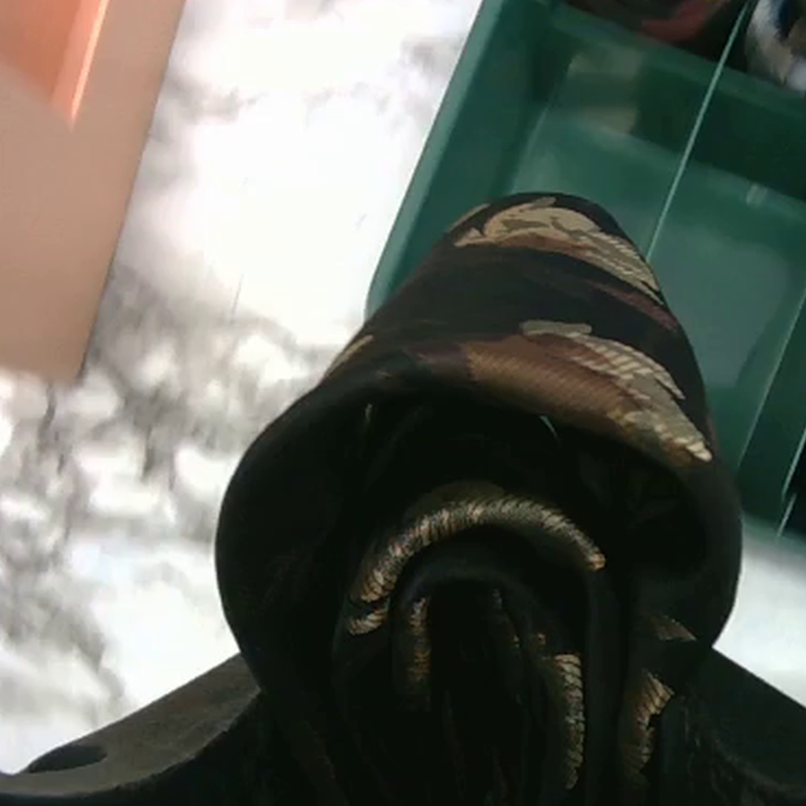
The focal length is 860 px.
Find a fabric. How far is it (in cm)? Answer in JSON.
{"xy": [478, 542], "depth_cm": 9.1}
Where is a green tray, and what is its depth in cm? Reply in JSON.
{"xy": [761, 200], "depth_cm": 29.9}
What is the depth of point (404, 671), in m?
0.095
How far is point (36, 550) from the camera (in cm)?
31.1
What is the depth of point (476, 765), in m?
0.102
